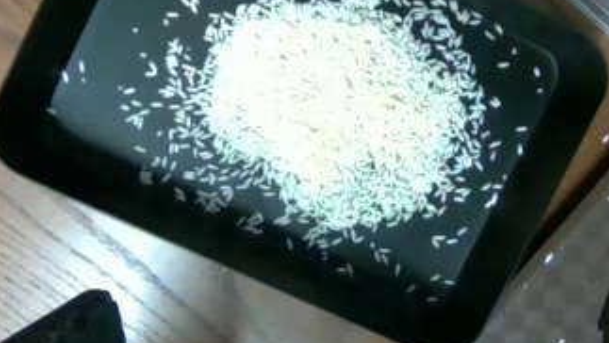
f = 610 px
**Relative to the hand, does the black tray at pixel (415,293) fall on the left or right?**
Easy: right.

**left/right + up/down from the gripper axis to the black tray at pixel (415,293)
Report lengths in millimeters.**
Move 34 millimetres right and 185 millimetres down.

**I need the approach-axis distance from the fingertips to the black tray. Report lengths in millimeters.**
Looks like 203 millimetres.

